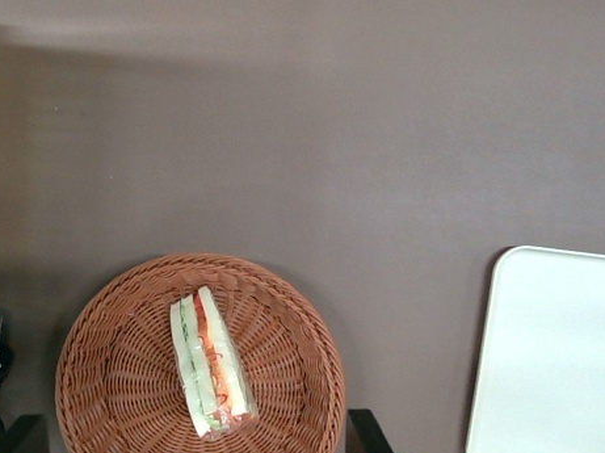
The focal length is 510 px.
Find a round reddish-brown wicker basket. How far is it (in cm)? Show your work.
Pixel: (134, 445)
Edges: (57, 394), (343, 394)
Span in pixels = 343 - 57 = 286 px
True span: about 29.1 cm
Depth = focal length * true span / span in pixels = 510 * 29.1 / 286 = 51.9 cm
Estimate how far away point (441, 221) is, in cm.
55.4
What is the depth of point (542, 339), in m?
0.559
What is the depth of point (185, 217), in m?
0.556
